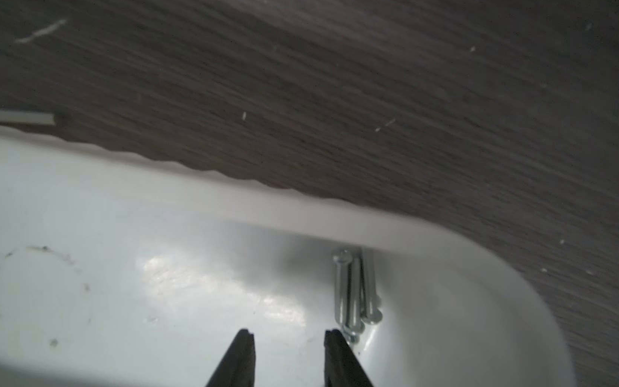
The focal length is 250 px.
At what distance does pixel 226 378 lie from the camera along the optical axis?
0.07 meters

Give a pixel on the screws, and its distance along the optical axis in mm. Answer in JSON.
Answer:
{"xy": [351, 294], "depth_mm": 109}

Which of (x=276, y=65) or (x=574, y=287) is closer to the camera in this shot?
(x=276, y=65)

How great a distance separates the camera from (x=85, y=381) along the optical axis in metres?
0.12

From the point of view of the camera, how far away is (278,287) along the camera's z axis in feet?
0.38

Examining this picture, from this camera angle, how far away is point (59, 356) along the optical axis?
0.12 m

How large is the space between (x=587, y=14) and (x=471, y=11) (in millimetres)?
47

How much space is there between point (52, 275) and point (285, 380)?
0.12 m

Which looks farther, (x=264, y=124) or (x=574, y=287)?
(x=574, y=287)

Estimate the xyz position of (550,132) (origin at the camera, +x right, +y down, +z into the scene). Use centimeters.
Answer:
(10.3, -2.4, 11.3)

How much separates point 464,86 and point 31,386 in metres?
0.24

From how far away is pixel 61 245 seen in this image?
105 millimetres

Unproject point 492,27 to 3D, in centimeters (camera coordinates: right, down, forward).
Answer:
(7.2, -6.2, 10.5)

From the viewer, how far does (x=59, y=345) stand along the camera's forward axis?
114 millimetres

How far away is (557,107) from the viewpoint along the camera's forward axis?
11.2 cm

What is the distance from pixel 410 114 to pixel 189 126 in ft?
0.30

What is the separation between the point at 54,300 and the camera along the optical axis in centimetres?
11.0
